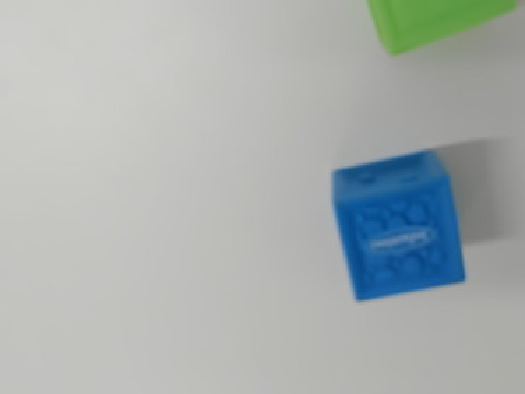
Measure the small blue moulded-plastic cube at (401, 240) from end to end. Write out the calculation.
Actual size ≈ 6.7 cm
Edges: (385, 161), (411, 289)
Apparent size = sqrt((411 - 385)^2 + (289 - 161)^2) = 131 px
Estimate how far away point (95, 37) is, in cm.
34.4
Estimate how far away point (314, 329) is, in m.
0.399
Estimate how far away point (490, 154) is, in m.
0.360
